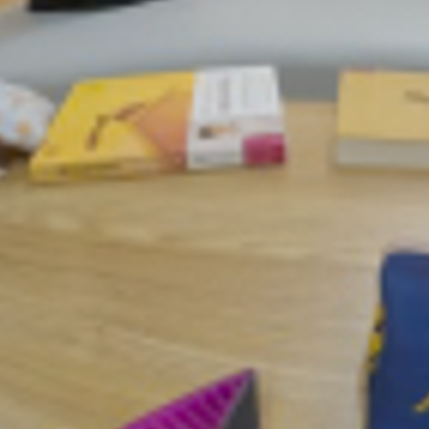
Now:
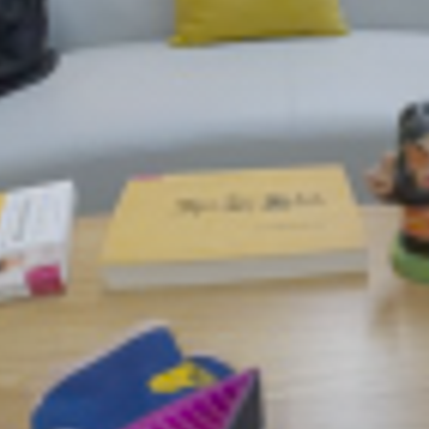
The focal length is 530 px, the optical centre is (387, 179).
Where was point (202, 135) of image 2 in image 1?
[370, 56]
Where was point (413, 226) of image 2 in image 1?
out of view
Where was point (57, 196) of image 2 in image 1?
[261, 76]
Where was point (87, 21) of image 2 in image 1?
out of view
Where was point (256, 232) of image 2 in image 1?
out of view
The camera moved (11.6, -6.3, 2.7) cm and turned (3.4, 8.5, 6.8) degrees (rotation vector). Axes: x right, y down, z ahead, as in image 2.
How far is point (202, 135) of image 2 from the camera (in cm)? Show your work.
Same point in image 1: (370, 56)
Lens distortion: too large to triangulate
Depth ≈ 76.1 cm
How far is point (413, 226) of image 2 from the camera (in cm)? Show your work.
Same point in image 1: out of view, so can't triangulate
Depth ≈ 39.0 cm
